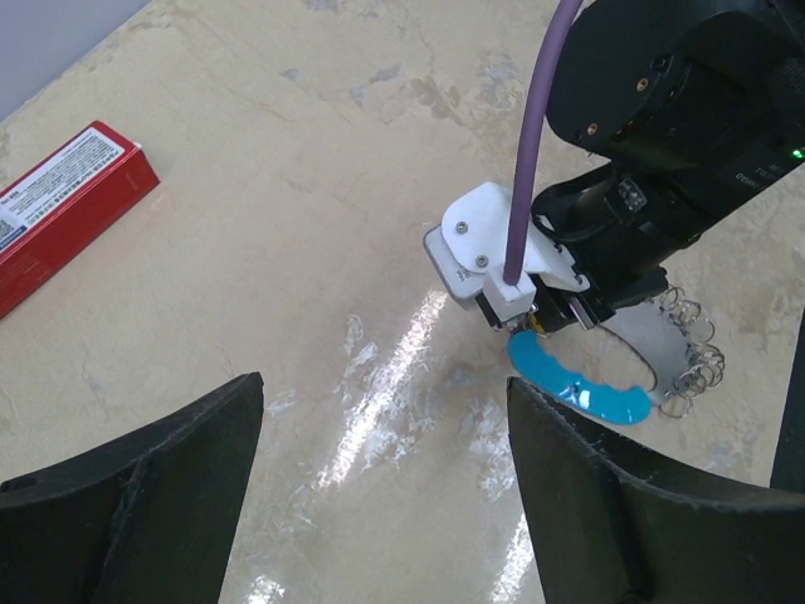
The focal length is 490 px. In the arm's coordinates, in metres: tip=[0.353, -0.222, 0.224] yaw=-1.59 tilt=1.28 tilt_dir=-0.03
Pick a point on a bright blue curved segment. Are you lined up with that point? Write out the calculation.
Bright blue curved segment: pixel (601, 402)
Spot straight below the gripper: (382, 470)
Error right in the image ≈ 0.166 m
Error up in the image ≈ 0.050 m
Image right, in the arm's axes = (cos(yaw), sin(yaw)) = (cos(-1.59), sin(-1.59)) = (-0.019, -1.000)
Image up, in the arm's axes = (-sin(yaw), cos(yaw)) = (1.000, -0.019)
Move = error right * image right + error up * image up = 0.166 * (-0.019, -1.000) + 0.050 * (1.000, -0.019) = (0.047, -0.167) m
Goal = tip + move = (0.353, -0.222) + (0.047, -0.167) = (0.400, -0.389) m
Distance to move = sqrt(0.047^2 + (-0.167)^2) = 0.173 m
Lined up (within 0.02 m)? 0.173 >= 0.02, so no
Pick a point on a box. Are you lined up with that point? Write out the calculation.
Box: pixel (71, 198)
Spot straight below the gripper: (382, 470)
Error right in the image ≈ -0.235 m
Error up in the image ≈ 0.186 m
Image right, in the arm's axes = (cos(yaw), sin(yaw)) = (cos(-1.59), sin(-1.59)) = (-0.019, -1.000)
Image up, in the arm's axes = (-sin(yaw), cos(yaw)) = (1.000, -0.019)
Move = error right * image right + error up * image up = -0.235 * (-0.019, -1.000) + 0.186 * (1.000, -0.019) = (0.190, 0.231) m
Goal = tip + move = (0.353, -0.222) + (0.190, 0.231) = (0.543, 0.009) m
Distance to move = sqrt(0.190^2 + 0.231^2) = 0.299 m
Lined up (within 0.02 m)? 0.299 >= 0.02, so no
